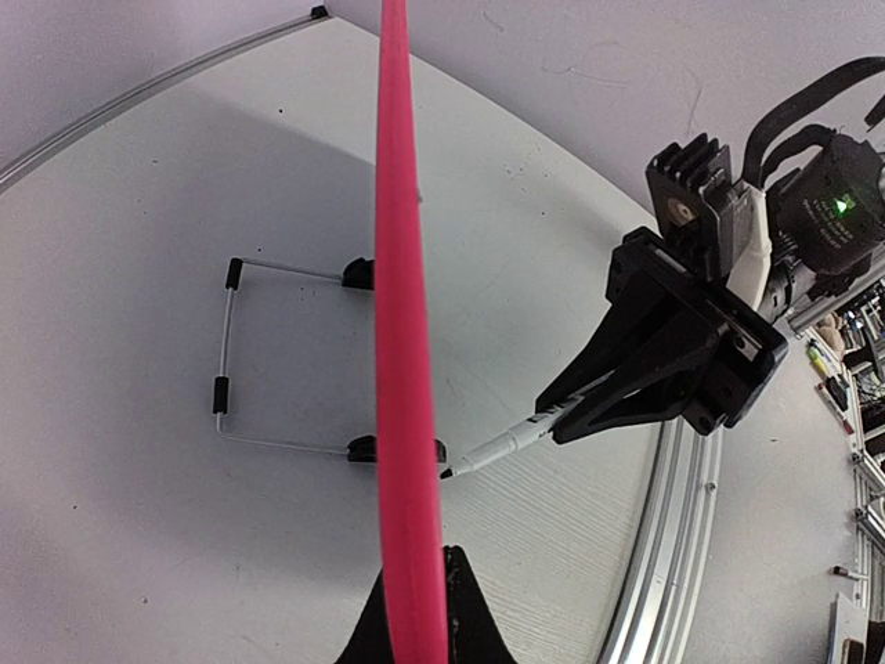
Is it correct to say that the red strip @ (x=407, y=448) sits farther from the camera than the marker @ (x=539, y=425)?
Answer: no
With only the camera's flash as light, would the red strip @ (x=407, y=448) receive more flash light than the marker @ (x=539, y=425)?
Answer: yes
